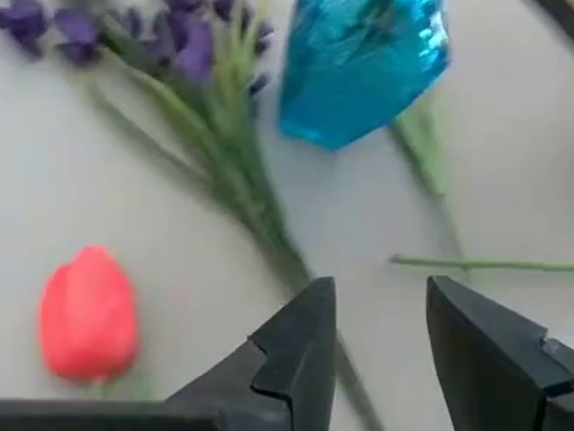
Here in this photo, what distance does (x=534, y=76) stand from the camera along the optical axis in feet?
1.284

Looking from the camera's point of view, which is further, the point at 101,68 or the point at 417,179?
the point at 417,179

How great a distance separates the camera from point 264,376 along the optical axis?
6.3 cm

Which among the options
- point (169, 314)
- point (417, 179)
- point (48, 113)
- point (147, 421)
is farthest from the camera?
point (417, 179)

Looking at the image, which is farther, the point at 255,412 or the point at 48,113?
the point at 48,113

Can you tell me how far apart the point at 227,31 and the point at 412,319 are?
18.3cm

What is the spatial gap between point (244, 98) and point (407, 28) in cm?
9.2

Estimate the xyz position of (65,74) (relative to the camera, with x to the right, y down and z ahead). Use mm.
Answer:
(-107, -68, 244)

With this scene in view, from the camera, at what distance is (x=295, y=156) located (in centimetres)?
27.0

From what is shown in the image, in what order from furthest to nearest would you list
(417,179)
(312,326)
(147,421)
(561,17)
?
1. (561,17)
2. (417,179)
3. (312,326)
4. (147,421)

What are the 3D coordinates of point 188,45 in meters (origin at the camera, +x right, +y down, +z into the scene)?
(-0.048, -0.085, 0.245)

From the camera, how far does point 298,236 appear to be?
0.248 metres

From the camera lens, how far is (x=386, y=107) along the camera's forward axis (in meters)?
0.236

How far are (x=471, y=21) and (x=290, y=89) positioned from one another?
23.6cm

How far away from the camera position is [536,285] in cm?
28.7

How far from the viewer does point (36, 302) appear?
7.66 inches

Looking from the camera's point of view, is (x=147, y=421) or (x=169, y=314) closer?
(x=147, y=421)

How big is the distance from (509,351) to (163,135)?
8.32 inches

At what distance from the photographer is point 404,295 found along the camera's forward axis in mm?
252

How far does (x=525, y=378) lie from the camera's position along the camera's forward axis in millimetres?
59

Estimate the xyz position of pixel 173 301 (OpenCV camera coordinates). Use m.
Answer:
(-0.048, 0.037, 0.212)

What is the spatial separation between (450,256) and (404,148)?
75 millimetres

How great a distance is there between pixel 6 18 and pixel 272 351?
0.776 feet
